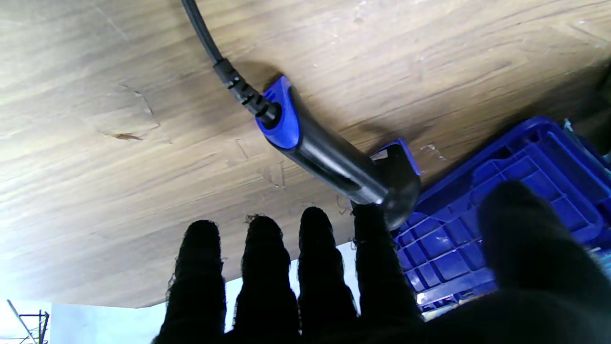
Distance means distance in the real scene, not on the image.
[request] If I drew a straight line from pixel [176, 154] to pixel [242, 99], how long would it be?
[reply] 0.092 meters
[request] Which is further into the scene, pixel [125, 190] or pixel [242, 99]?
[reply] Pixel [125, 190]
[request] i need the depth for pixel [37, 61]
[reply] 0.119 meters
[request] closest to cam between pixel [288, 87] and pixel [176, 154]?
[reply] Pixel [288, 87]
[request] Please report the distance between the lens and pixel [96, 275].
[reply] 0.330 meters
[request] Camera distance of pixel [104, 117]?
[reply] 0.152 meters
